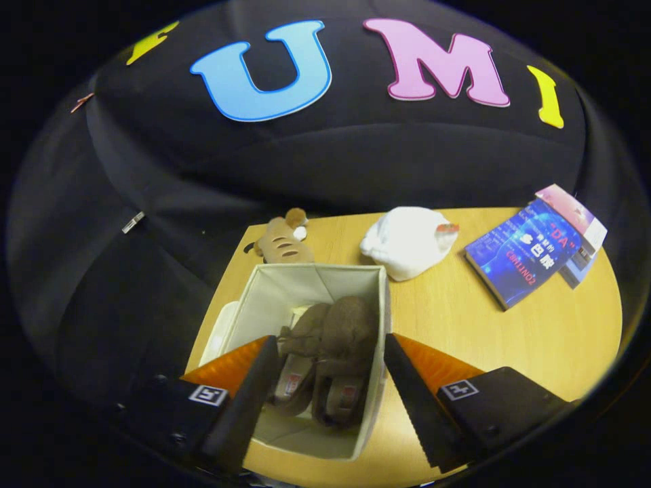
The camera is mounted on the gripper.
Say which is nearer to the lens: the spot at (470, 125) or the wooden table seen at (502, 325). Answer: the wooden table seen at (502, 325)
Along the viewing direction, how far away is the plush toy seen at (283, 242)? Answer: 0.520 m
Tell me how far into the scene the spot at (156, 320) sits, measured from the camera. Answer: 0.641 m
how far is it the plush toy seen at (283, 242) to the wooden table seen at (502, 325) Answer: 0.514 m
Could you check if the spot at (213, 104) is closer to the camera than 0.97 m? Return a boolean. Answer: true
